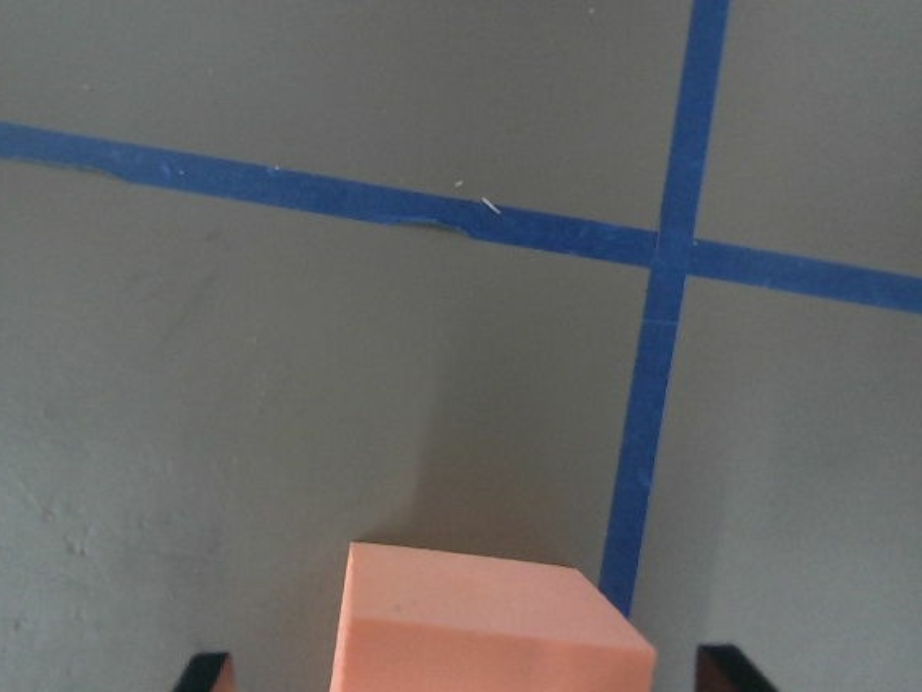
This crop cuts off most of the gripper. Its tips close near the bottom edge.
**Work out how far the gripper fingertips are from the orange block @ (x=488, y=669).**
approx. 0.6in

